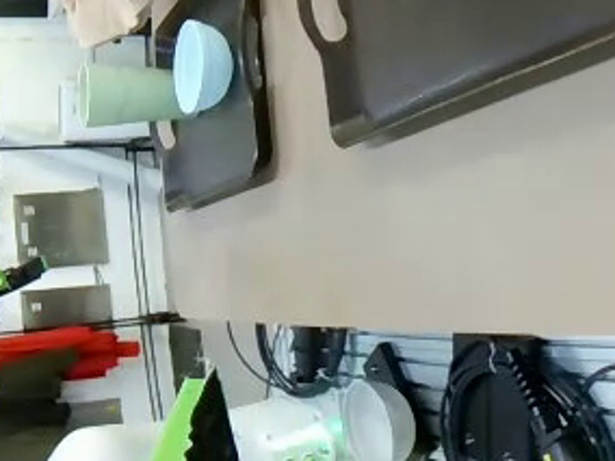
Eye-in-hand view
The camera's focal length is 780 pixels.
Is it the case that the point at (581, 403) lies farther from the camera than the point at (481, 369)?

no

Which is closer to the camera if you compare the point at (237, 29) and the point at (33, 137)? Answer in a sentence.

Of the point at (237, 29) and the point at (33, 137), the shallower in depth is the point at (237, 29).

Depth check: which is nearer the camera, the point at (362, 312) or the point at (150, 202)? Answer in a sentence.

Of the point at (362, 312) and the point at (150, 202), the shallower in depth is the point at (362, 312).

